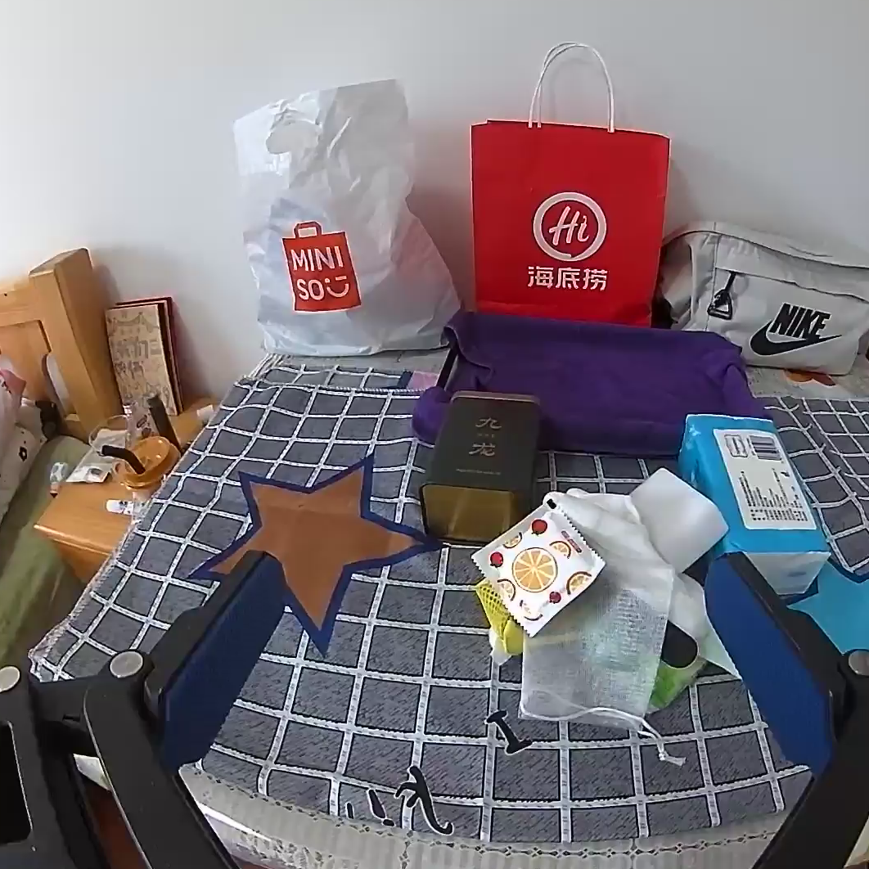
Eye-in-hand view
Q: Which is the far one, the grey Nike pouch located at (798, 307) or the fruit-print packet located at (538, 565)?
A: grey Nike pouch
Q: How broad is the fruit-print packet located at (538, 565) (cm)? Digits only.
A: 6.1
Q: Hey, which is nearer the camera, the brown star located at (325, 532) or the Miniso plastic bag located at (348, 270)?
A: brown star
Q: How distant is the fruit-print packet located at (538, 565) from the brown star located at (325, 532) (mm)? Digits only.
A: 186
